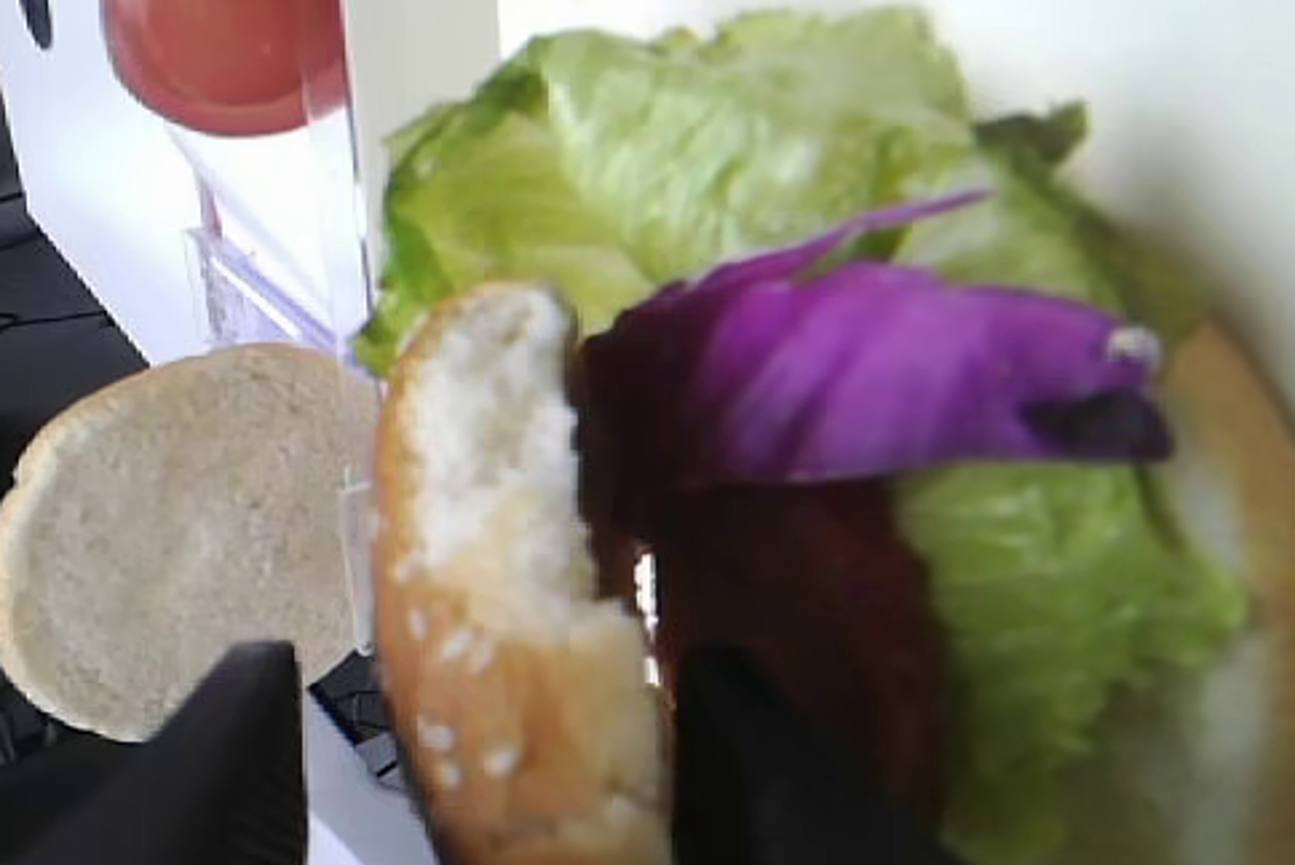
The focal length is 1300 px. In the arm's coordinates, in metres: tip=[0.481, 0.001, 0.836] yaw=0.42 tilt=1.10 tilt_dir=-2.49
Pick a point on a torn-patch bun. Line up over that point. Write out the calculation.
Torn-patch bun: at (528, 713)
Spot straight below the gripper: (766, 636)
Offset right in the picture ~ 0.020 m (measured parallel to the ground, though from here the point appears left of the landing spot)
Offset up in the picture ~ 0.028 m (measured parallel to the ground, though from here the point appears below the landing spot)
Picture right, in the arm's axes = (cos(yaw), sin(yaw)) = (cos(0.42), sin(0.42)) = (0.913, 0.408)
Picture up, in the arm's axes = (-sin(yaw), cos(yaw)) = (-0.408, 0.913)
Move = offset right * picture right + offset up * picture up = 0.020 * (0.913, 0.408) + 0.028 * (-0.408, 0.913) = (0.007, 0.034) m
Target = tip + move = (0.481, 0.001) + (0.007, 0.034) = (0.488, 0.035) m
Distance to move = sqrt(0.007**2 + 0.034**2) = 0.035 m
Lined up before moving (within 0.02 m)? 0.035 >= 0.02, so no
